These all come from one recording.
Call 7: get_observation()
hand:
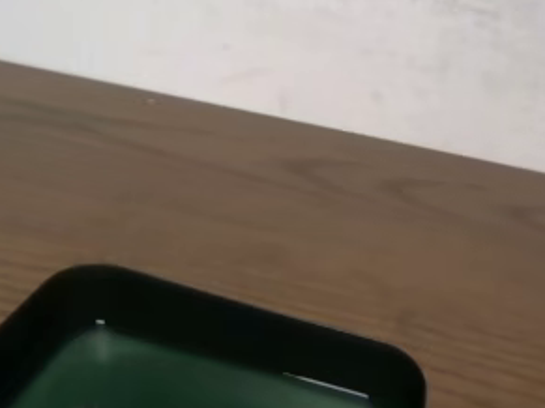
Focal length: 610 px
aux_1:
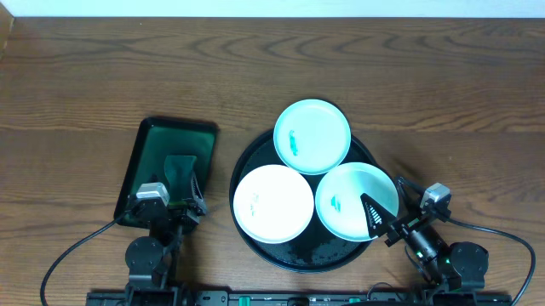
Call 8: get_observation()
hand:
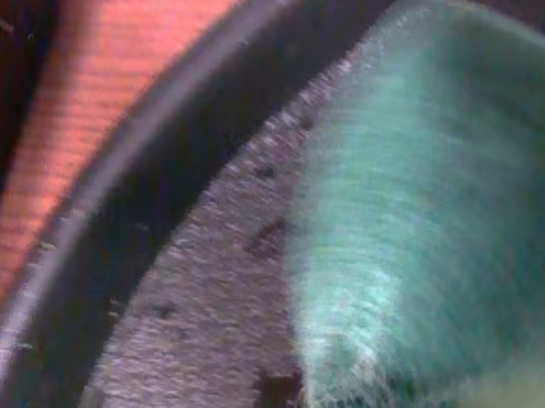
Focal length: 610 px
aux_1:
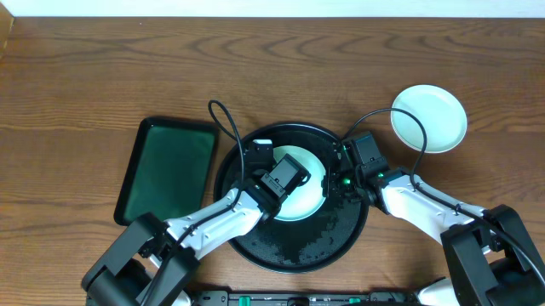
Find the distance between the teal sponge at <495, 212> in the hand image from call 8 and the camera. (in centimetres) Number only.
9.7
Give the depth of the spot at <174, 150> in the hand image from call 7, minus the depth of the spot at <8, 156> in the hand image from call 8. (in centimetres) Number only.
36.3
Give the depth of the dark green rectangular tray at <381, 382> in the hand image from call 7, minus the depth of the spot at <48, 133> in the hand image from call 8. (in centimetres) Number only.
13.0
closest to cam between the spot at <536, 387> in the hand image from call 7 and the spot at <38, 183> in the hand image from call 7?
spot at <536, 387> in the hand image from call 7
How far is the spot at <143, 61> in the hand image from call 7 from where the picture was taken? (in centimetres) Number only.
60.4
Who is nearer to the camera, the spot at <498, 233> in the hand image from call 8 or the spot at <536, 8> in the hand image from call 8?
spot at <498, 233> in the hand image from call 8
